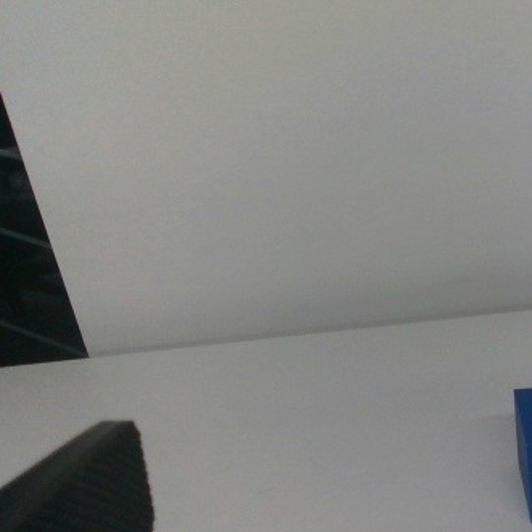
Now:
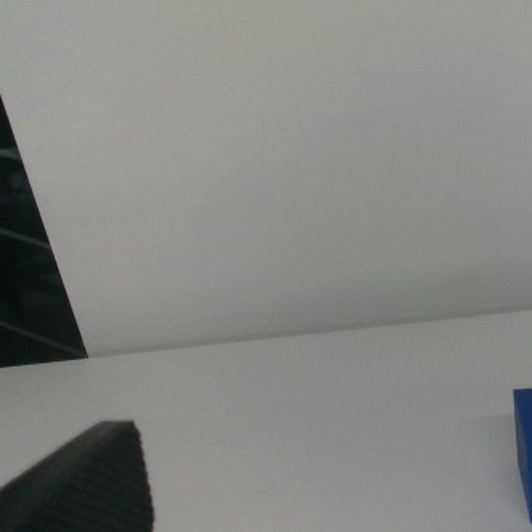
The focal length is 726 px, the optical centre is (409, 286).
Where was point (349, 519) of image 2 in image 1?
[349, 519]
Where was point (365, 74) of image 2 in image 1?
[366, 74]
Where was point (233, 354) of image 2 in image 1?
[234, 354]
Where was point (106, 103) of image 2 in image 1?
[107, 103]
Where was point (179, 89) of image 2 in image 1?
[179, 88]
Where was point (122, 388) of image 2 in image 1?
[123, 387]
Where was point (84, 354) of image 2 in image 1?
[84, 354]
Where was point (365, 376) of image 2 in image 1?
[365, 376]
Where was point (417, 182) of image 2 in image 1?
[417, 182]
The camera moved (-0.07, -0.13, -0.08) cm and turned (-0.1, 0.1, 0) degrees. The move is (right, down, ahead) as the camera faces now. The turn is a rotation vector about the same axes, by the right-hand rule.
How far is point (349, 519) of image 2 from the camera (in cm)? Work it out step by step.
In image 1: (349, 519)
Lens distortion: small
Without the rotation = (349, 519) rotated by (0.1, -0.1, 0) degrees = (348, 518)
Disparity in x = 348 − 349 = -1 px, too small to triangulate
Estimated depth ≈ 39.4 cm
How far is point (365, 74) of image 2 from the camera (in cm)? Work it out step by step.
In image 1: (366, 74)
Lens distortion: small
Without the rotation = (366, 74) rotated by (0.1, -0.1, 0) degrees = (365, 73)
Disparity in y = 73 − 74 = -1 px, too small to triangulate
Estimated depth ≈ 56.3 cm
